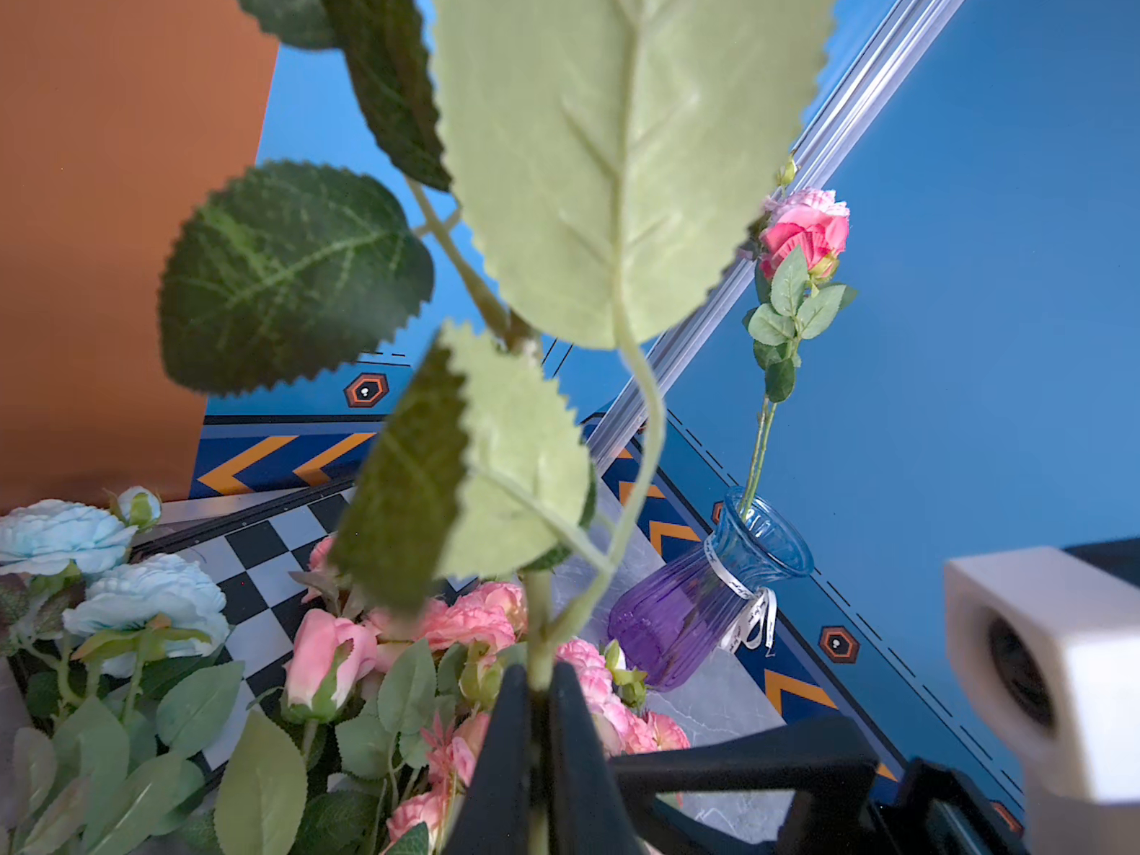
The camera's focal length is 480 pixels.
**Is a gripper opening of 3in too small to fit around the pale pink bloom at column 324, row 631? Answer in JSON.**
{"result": false}

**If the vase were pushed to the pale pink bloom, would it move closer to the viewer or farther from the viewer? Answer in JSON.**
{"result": "closer"}

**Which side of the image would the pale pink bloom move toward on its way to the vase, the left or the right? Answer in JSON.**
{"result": "right"}

